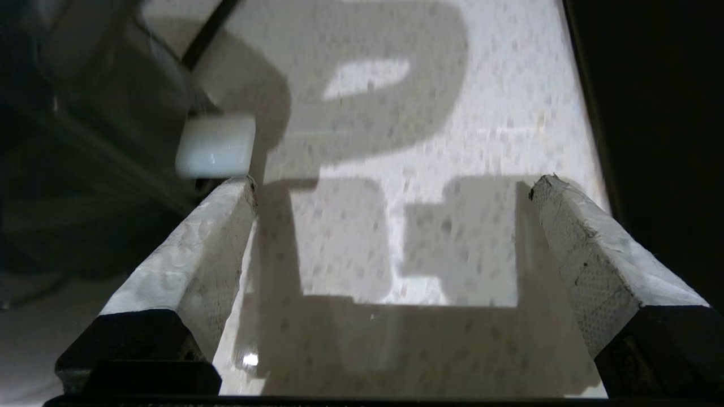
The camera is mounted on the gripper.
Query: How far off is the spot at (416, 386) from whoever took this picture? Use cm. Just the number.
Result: 12.5
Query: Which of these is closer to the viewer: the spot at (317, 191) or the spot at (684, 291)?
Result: spot at (684, 291)
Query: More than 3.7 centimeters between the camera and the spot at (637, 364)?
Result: yes
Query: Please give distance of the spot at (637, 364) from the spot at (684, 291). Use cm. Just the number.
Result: 1.9
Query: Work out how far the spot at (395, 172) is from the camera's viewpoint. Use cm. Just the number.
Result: 15.3
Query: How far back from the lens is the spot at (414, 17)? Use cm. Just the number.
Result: 18.0
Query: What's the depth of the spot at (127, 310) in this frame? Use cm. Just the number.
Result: 7.8
